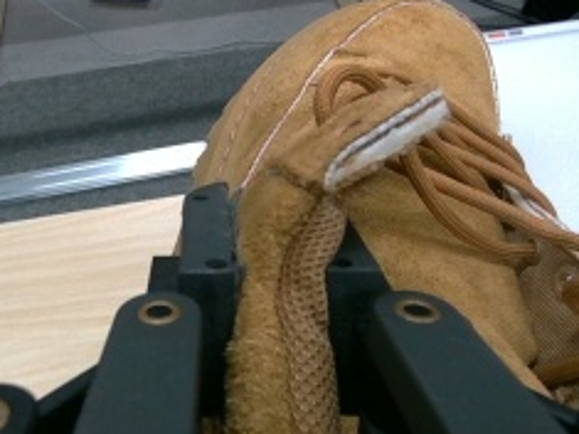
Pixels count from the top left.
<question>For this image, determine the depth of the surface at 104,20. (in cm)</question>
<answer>~165.2 cm</answer>
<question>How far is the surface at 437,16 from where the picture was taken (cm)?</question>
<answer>~18.1 cm</answer>
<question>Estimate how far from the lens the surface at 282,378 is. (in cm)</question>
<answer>~7.6 cm</answer>
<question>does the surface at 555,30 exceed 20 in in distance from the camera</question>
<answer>nope</answer>
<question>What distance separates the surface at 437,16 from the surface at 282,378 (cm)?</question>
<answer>~14.6 cm</answer>
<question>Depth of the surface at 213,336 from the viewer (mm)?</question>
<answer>~80 mm</answer>
